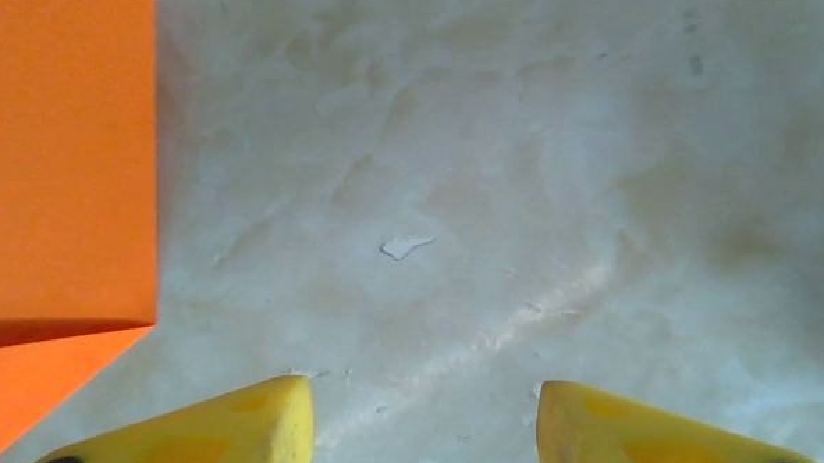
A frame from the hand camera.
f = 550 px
pointing line of jaws within 4.7 centimetres of the paper plane at (68,132)
Return a boolean.
False
What is the depth gap between the gripper fingertips and the paper plane at (68,132), along the approach direction only? Measure in centimeters. Say it as you would aloud.
Seven centimetres.
